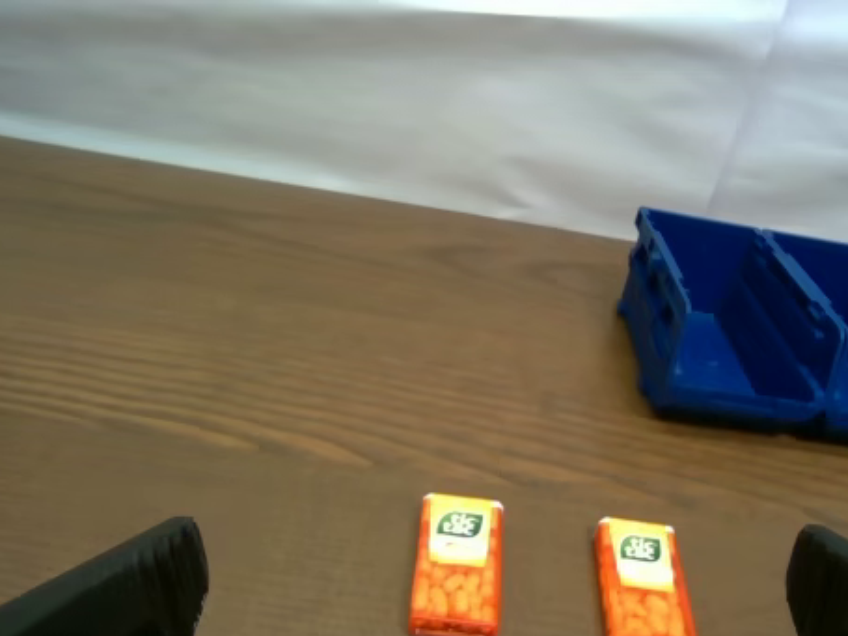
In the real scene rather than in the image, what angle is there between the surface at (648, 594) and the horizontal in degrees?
3
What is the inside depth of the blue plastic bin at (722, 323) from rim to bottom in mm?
81
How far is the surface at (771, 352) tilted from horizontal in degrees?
88
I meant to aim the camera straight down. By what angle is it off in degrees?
57
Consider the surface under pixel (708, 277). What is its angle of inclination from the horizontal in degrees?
87
